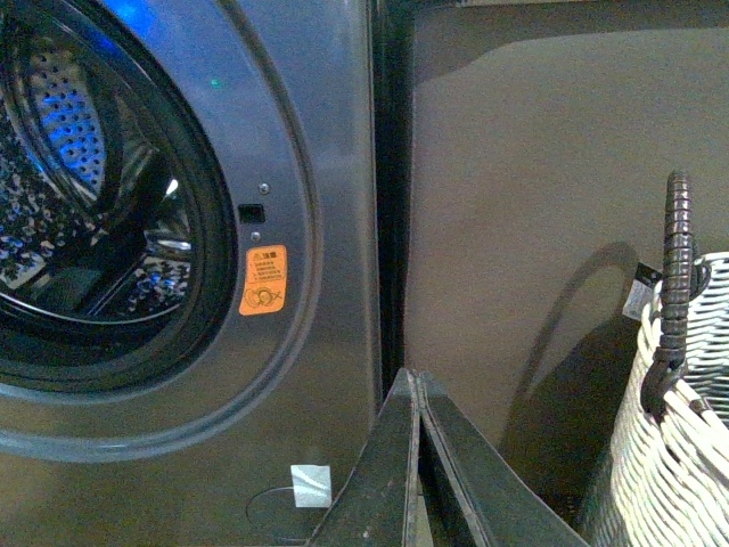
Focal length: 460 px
Q: Could you tell me the width of the orange sticker? Reply in plain English.
A: The orange sticker: about 1.3 inches.
Q: I want to know how far the dark handle is from the camera. Reply in plain English.
A: I'd say 8.7 inches.
Q: Which is the more distant of the grey-and-white woven basket and the orange sticker? Reply in plain English.
A: The more distant is the orange sticker.
